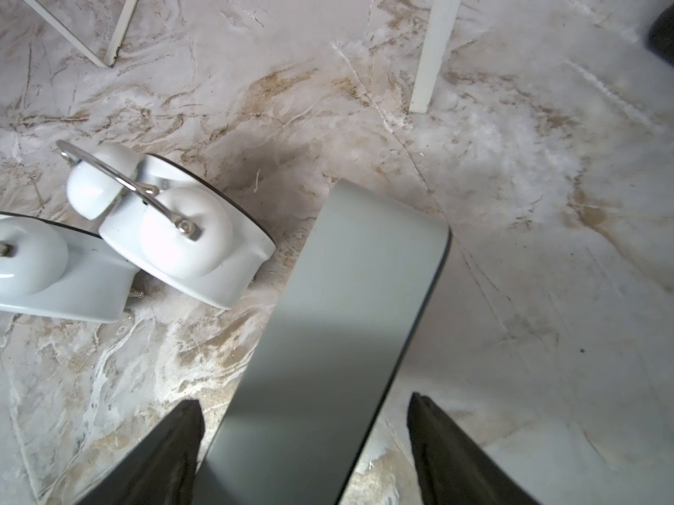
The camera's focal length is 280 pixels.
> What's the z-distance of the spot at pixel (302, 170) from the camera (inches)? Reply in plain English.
The z-distance from the camera to the spot at pixel (302, 170) is 8.2 in.
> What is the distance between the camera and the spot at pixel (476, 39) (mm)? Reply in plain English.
Measured from the camera, the spot at pixel (476, 39) is 210 mm away.
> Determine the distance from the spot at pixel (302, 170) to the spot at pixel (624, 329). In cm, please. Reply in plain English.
The distance from the spot at pixel (302, 170) to the spot at pixel (624, 329) is 21.0 cm.
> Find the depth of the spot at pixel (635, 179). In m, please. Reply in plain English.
The spot at pixel (635, 179) has a depth from the camera of 0.187 m.
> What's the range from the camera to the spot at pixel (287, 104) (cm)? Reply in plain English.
The distance from the camera to the spot at pixel (287, 104) is 21.7 cm.
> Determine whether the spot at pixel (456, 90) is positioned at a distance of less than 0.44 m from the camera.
Yes
